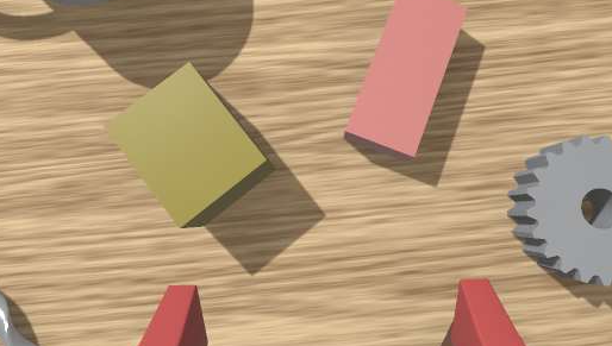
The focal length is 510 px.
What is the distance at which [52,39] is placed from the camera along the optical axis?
0.744 ft

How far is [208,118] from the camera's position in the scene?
185 millimetres

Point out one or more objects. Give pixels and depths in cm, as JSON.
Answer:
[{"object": "block", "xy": [189, 149], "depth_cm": 18.4}]

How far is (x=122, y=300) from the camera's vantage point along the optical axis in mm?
216

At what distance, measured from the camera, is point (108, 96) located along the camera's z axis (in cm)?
22.4

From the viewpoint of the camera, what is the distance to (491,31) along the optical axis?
218mm

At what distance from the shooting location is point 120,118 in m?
0.186

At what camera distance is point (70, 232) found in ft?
0.719

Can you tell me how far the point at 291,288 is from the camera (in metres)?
0.213

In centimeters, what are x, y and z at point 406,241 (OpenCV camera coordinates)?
(4.2, 2.8, 21.3)
